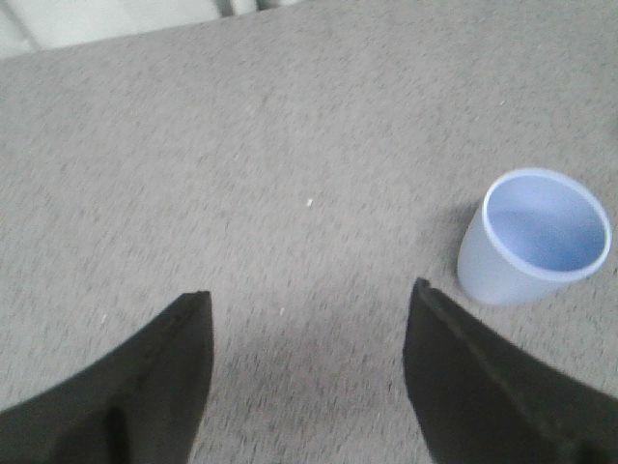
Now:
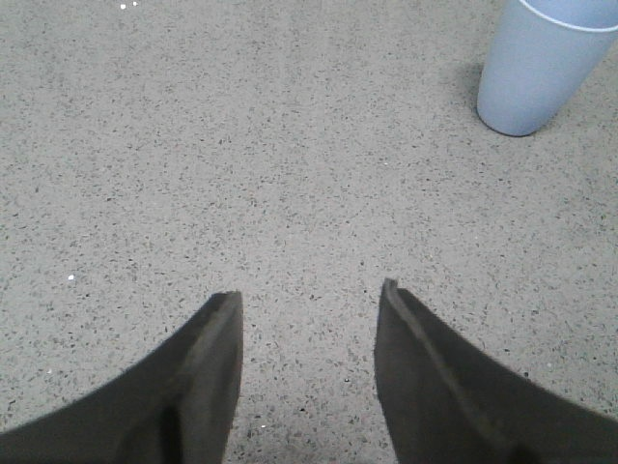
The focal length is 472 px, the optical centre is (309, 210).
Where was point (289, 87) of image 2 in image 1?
[263, 272]
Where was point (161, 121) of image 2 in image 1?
hidden
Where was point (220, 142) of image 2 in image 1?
hidden
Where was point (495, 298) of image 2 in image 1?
out of view
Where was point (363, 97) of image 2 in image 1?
[339, 273]
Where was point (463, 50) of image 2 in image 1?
[438, 188]
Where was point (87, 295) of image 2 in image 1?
out of view
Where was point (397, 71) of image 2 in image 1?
[371, 229]
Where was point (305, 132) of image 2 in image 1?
[284, 335]
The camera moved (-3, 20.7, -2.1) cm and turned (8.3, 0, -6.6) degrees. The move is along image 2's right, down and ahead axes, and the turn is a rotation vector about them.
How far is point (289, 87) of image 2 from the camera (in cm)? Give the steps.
Same point in image 1: (263, 272)
Lens distortion: small
With the camera's turn undone = (263, 272) rotated by (-8.3, 0, 6.6) degrees = (251, 337)
Shift in y = 337 − 87 = 250 px
Pixels from centre = 337 − 210 = 127 px
Depth = (focal length × move down − pixels from centre × move ahead) / shift = (472 × 20.7 − 127 × (-2.1)) / 250 = (9770.4 − (-266.7)) / 250 = 10037.1 / 250 = 40.1 cm
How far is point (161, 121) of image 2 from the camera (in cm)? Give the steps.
Same point in image 1: hidden, so can't triangulate
Estimated depth ≈ 36.7 cm
